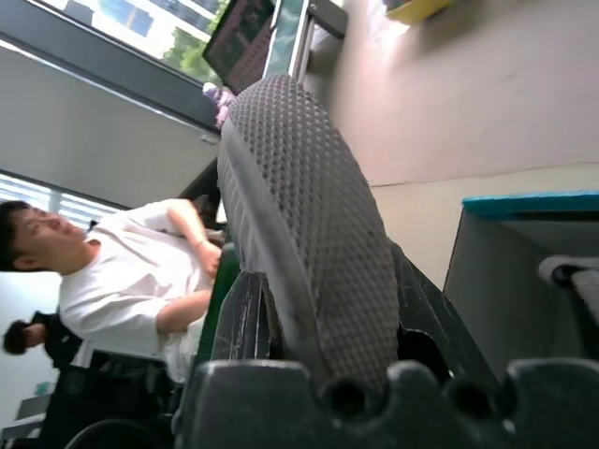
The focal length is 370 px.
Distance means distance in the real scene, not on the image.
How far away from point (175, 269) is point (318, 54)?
0.740 meters

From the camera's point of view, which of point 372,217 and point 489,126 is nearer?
point 372,217

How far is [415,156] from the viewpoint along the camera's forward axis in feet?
1.085

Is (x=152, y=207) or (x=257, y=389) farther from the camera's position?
(x=152, y=207)

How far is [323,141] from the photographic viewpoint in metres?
0.071

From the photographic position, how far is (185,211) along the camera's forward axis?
1.149 meters

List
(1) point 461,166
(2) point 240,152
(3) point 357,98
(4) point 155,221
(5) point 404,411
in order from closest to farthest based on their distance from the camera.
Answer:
(5) point 404,411 < (2) point 240,152 < (1) point 461,166 < (3) point 357,98 < (4) point 155,221

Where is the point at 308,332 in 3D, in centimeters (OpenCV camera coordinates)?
(0.2, 1.8, 6.2)

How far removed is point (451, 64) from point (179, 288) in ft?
2.986

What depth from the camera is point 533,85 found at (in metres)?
0.250

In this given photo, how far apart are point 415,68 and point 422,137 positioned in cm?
8.5

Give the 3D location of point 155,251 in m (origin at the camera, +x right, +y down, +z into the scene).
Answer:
(-0.407, 0.079, 1.083)

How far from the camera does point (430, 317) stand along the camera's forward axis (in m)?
0.066

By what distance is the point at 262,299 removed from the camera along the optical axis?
6.8 centimetres

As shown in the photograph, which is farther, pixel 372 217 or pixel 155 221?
pixel 155 221

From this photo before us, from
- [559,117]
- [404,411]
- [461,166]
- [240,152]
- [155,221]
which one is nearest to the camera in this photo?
[404,411]

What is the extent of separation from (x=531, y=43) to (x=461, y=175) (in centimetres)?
10.2

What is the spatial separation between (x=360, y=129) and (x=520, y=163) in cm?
20.2

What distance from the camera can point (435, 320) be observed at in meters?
0.066

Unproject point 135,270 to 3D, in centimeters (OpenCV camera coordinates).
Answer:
(-44.3, 13.0, 102.6)

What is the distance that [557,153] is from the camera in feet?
0.732

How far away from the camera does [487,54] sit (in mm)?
292

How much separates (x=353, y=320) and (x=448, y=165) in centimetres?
26.5
